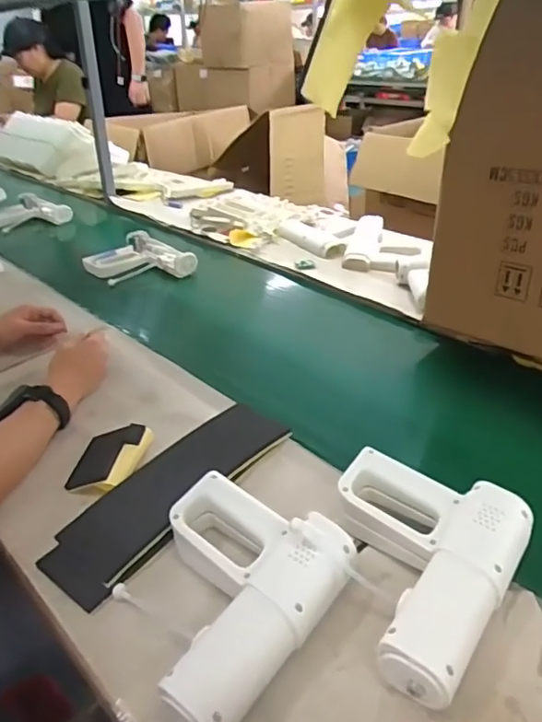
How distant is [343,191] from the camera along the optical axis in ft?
8.192

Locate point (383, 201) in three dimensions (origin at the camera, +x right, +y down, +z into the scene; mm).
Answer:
(431, -611, 2160)

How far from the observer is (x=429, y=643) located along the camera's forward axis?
450 mm

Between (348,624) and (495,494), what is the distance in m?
0.194

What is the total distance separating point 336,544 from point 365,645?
8.8cm

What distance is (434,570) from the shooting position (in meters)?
0.510

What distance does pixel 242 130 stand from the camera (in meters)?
2.764

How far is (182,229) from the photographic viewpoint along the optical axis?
1.587m

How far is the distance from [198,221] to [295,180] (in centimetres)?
82.0

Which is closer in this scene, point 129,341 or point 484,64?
point 484,64

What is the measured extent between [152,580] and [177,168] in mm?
2354

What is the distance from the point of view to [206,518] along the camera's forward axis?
615mm

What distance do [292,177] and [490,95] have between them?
65.65 inches

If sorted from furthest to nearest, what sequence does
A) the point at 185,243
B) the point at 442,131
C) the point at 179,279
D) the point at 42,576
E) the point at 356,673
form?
the point at 185,243 > the point at 179,279 > the point at 42,576 > the point at 356,673 > the point at 442,131

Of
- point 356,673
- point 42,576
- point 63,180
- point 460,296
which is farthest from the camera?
point 63,180

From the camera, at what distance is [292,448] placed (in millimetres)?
743

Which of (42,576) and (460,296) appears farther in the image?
(460,296)

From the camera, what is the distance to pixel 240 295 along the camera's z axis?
137.1 cm

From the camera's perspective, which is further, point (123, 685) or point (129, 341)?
point (129, 341)

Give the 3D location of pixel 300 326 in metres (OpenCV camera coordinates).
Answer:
(0.063, -0.075, 1.225)

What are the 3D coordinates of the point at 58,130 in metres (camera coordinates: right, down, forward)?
(-0.867, -0.942, 2.308)

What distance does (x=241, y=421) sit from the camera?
31.69 inches

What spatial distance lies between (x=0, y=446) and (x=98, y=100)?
1.379m
